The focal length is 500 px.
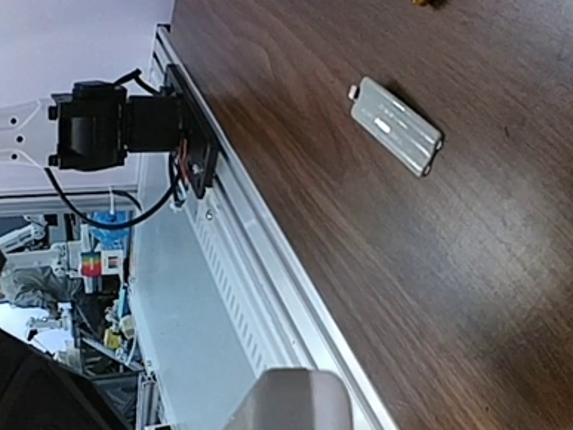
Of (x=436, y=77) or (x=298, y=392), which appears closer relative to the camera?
(x=298, y=392)

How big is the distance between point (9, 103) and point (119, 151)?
0.287 meters

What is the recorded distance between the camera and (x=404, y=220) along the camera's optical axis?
0.237 m

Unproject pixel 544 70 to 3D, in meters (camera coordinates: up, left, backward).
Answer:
(0.052, -0.093, -0.160)

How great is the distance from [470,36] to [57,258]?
1.375 metres

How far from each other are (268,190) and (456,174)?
186 mm

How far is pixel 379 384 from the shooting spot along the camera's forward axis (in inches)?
10.12

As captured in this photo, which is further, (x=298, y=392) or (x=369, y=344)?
(x=369, y=344)

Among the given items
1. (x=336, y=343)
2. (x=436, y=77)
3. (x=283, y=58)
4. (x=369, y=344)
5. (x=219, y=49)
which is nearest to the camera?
(x=436, y=77)

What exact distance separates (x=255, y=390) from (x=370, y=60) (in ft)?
0.709

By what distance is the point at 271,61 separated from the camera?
355 mm

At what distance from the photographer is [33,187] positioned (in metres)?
0.727

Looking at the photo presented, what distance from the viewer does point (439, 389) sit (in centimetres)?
21.6

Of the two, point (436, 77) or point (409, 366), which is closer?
point (436, 77)

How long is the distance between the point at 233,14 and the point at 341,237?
243 millimetres

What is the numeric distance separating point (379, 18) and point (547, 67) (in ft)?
0.347

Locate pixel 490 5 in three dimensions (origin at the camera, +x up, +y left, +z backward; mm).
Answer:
(83, -82, -178)

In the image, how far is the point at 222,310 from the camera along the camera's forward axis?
0.469 metres

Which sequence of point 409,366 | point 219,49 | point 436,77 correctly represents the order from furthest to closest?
point 219,49
point 409,366
point 436,77

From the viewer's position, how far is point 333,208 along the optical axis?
0.293 metres

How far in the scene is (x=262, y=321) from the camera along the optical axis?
0.386 m

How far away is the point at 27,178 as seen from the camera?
712 mm

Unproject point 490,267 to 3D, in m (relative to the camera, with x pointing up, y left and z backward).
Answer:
(-0.021, -0.082, -0.190)
